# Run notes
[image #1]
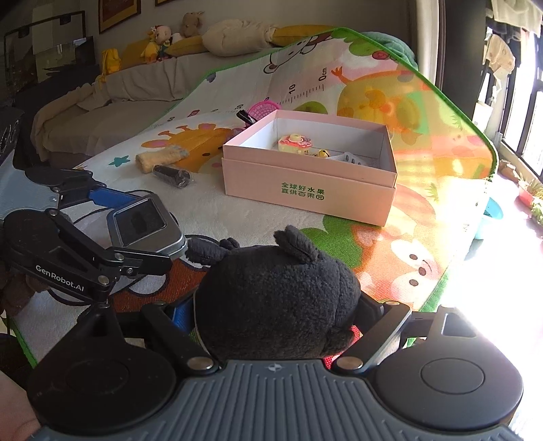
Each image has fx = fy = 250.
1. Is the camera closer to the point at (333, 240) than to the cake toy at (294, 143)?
Yes.
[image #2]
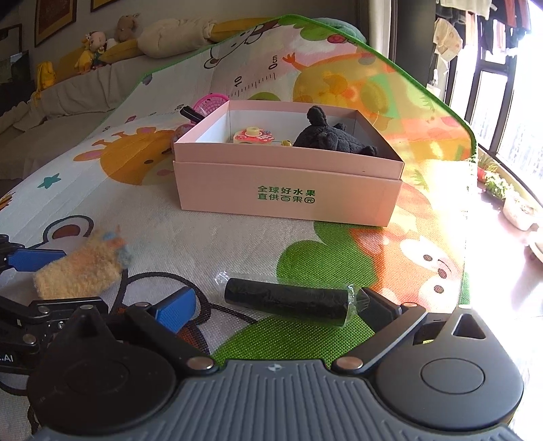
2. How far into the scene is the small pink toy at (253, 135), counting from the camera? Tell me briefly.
About 34.3 cm from the camera.
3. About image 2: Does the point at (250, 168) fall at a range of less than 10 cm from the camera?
No.
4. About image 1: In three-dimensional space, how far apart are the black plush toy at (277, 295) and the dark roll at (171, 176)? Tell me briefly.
approx 30.2 cm
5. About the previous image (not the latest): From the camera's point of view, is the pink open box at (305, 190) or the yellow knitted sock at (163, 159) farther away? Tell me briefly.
Probably the yellow knitted sock.
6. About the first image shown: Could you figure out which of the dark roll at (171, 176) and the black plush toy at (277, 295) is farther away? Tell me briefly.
The dark roll, I'd say.
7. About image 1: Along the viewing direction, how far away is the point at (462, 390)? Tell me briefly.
I'd say 3.7 cm.
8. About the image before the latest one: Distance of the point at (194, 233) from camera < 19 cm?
No.
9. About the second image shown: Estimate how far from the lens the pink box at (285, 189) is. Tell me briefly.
21.0 cm, roughly.
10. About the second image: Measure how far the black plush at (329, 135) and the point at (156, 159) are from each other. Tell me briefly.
roughly 25.7 cm
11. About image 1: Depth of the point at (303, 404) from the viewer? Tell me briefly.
I'd say 4.3 cm.
